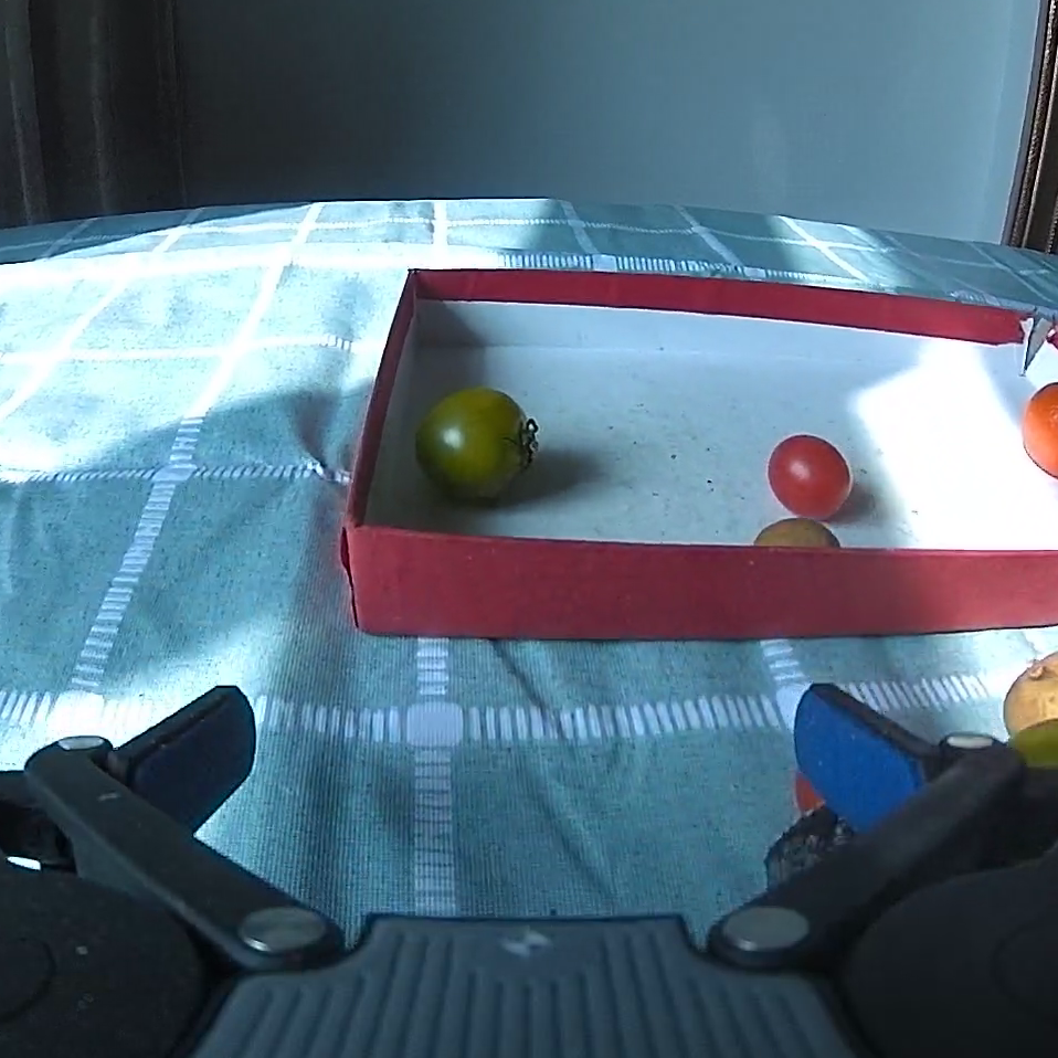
Prompt: Tapping the red tray at pixel (770, 590) on its left edge sends it which way, away from the centre or toward the centre of the image?
[a] toward the centre [b] away from the centre
Response: b

Prompt: Which way, leftward or rightward in the camera's view, must the red cherry tomato at pixel (808, 474) be slid to knock into the green tomato at pixel (477, 444)?
[a] leftward [b] rightward
Response: a

Prompt: In the camera image, which one lacks the other on its left side: the green tomato at pixel (477, 444) or the red cherry tomato at pixel (808, 474)?
[a] the green tomato [b] the red cherry tomato
Response: a

Prompt: If a curtain were drawn across the photo starting from the right edge, would the red tray at pixel (770, 590) be hidden before the centre is?
[a] no [b] yes
Response: b

